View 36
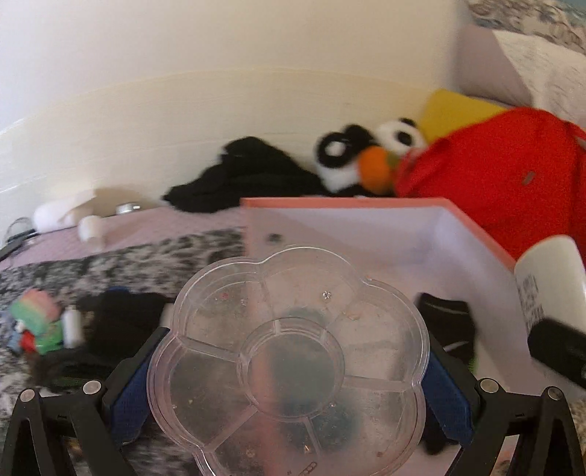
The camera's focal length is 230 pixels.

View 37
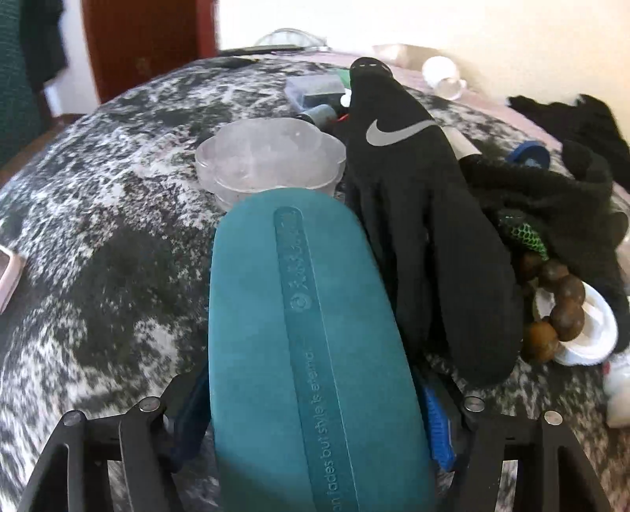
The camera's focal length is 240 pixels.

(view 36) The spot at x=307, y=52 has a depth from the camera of 20.0 in.
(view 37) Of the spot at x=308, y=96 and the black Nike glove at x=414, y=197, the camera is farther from the spot at x=308, y=96.
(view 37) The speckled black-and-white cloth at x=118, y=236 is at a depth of 5.5 in.
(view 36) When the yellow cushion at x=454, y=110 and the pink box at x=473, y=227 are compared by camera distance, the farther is the yellow cushion.
